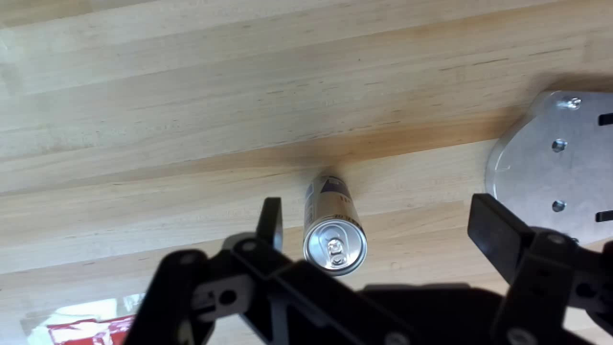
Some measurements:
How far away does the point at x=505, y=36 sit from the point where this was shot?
Approximately 0.362 m.
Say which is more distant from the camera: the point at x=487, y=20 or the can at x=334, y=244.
I think the point at x=487, y=20.
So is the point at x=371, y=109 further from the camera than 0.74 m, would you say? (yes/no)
no
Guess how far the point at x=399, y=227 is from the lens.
Close to 0.414 m.
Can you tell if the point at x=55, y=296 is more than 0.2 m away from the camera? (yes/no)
yes
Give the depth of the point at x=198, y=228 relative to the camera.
Somewhere near 0.412 m.
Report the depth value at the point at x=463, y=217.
0.411 m from the camera.
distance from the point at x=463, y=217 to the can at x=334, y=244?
Around 0.204 m.
